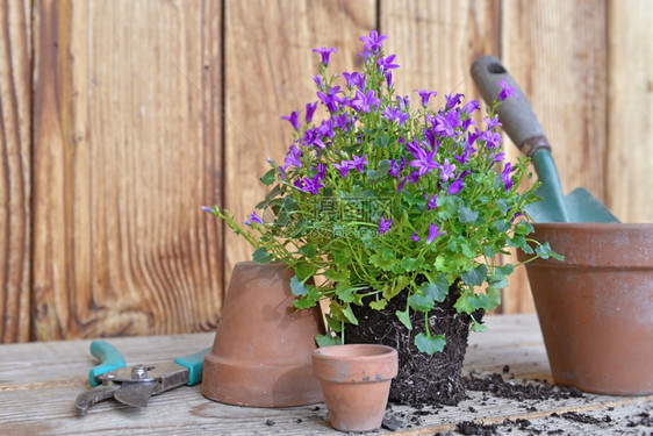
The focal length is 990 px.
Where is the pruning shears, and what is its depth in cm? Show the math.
Location: (136, 377)
Endpoints: (77, 397), (202, 367)
Apparent size = √((202 - 77)² + (397 - 367)²) = 129 px
True size ≈ 10.9 cm
Distance from the camera = focal length × true size / apparent size = 990 × 10.9 / 129 = 83.7 cm
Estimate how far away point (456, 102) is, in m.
0.813
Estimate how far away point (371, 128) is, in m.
0.807
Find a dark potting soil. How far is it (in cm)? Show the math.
Location: (416, 363)
Endpoints: (352, 306), (464, 388)
Apparent size = √((464 - 352)² + (388 - 306)²) = 139 px
True size ≈ 11.6 cm
Distance from the camera = focal length × true size / apparent size = 990 × 11.6 / 139 = 82.6 cm
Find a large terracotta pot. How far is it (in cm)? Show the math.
Location: (263, 343)
Endpoints: (262, 406), (264, 264)
Apparent size = √((264 - 262)² + (406 - 264)²) = 142 px
True size ≈ 11.9 cm
Distance from the camera = focal length × true size / apparent size = 990 × 11.9 / 142 = 83.0 cm
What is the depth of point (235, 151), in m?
1.205
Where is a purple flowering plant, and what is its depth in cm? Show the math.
Location: (392, 199)
Endpoints: (270, 161), (555, 255)
Apparent size = √((555 - 270)² + (255 - 161)²) = 300 px
True size ≈ 24.5 cm
Distance from the camera = focal length × true size / apparent size = 990 × 24.5 / 300 = 80.8 cm
